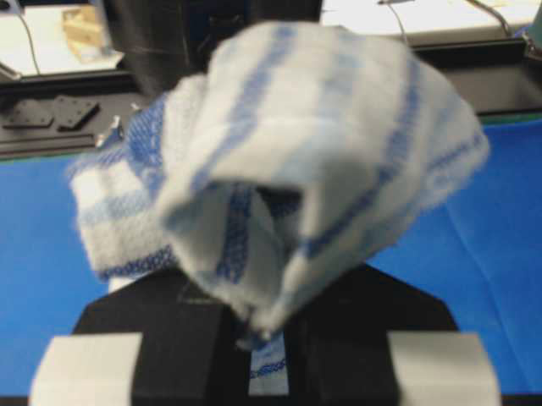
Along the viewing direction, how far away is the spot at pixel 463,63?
703 mm
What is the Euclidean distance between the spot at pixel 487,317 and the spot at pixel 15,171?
466 mm
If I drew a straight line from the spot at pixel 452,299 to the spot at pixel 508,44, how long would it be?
425 mm
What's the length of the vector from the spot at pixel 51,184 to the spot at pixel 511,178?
448 mm
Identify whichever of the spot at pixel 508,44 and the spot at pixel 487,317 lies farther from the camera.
The spot at pixel 508,44
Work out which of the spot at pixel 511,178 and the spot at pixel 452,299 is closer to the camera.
The spot at pixel 452,299
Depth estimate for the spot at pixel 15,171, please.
566 mm
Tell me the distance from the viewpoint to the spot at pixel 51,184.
548 mm
